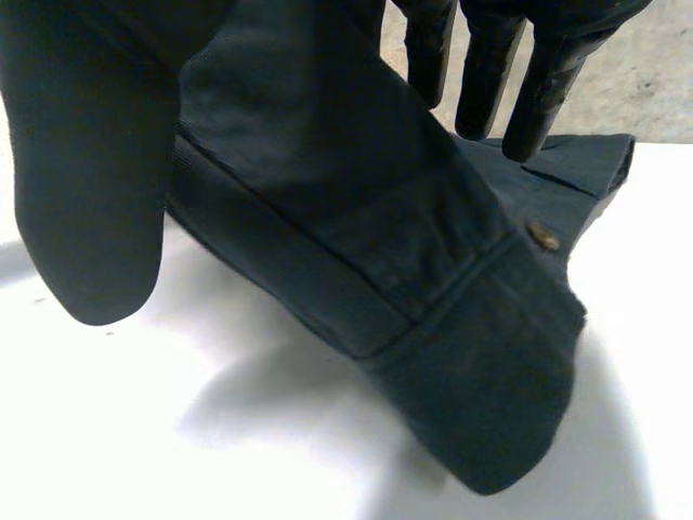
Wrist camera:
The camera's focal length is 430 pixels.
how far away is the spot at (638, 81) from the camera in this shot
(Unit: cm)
58.7 cm
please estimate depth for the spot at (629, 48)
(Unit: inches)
22.8 in
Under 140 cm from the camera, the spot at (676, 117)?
yes
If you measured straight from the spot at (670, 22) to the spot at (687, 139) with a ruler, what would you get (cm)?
15.4 cm
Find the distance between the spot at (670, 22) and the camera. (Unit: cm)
54.9 cm
